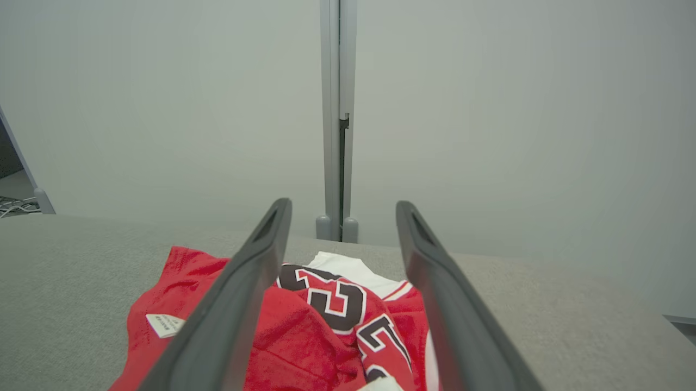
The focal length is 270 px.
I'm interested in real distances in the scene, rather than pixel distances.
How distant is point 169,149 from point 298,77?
1.294ft

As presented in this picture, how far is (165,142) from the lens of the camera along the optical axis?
2.164 feet

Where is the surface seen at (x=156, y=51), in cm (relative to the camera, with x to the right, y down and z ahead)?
(-41.5, -31.1, 56.4)

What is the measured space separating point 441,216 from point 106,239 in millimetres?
633

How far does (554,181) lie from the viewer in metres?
0.545

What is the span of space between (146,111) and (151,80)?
8.0cm

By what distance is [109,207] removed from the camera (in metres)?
0.793

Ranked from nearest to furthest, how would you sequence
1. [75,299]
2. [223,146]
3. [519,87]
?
[75,299] → [519,87] → [223,146]

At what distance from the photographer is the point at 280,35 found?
0.514 m

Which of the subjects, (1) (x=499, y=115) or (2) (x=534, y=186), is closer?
(1) (x=499, y=115)

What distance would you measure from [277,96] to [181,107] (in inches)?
9.54

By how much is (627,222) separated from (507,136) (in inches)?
13.56

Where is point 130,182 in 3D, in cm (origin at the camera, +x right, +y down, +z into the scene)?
(-61.1, -2.9, 73.5)

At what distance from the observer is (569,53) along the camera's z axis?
0.445 metres

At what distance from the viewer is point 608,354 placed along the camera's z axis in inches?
9.00

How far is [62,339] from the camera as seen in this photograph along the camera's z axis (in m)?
0.225

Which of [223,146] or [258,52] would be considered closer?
[258,52]

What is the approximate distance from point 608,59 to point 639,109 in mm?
119

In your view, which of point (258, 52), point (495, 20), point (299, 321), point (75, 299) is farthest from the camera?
point (258, 52)

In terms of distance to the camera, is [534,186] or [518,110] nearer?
[518,110]

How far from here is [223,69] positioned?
1.833 feet

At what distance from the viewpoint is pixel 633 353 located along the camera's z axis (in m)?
0.229

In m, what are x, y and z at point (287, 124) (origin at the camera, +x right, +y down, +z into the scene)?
(-0.131, -0.153, 0.588)
